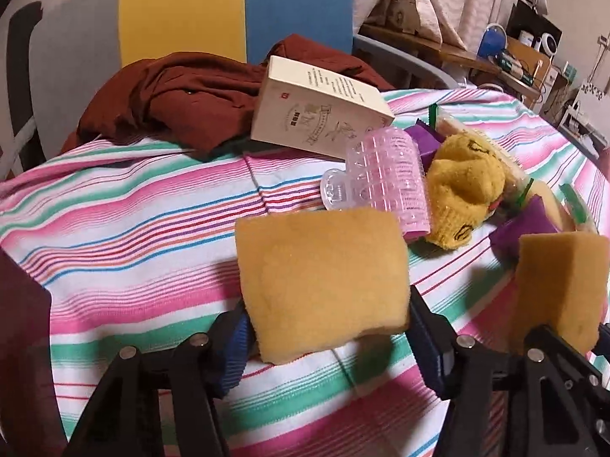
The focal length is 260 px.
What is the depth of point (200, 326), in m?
0.105
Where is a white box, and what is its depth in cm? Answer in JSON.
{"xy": [321, 111], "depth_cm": 16.6}
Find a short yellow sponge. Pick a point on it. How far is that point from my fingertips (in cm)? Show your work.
Where the fingertips would meet: at (331, 287), depth ≈ 13.1 cm
Short yellow sponge: at (321, 280), depth ≈ 9.3 cm
Ahead = object depth − fingertip depth = 9.3 − 13.1 = -3.8 cm
Right of the fingertips ≈ -0.4 cm
Down from the fingertips ≈ -1.3 cm
Straight-line distance = √(ahead² + right² + down²) = √((-3.8)² + (-0.4)² + (-1.3)²) = 4.0 cm
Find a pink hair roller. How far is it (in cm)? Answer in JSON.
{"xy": [390, 183], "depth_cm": 13.8}
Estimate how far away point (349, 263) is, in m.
0.097
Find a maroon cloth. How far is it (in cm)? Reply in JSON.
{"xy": [186, 99], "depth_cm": 17.4}
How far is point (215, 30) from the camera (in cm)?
52.8
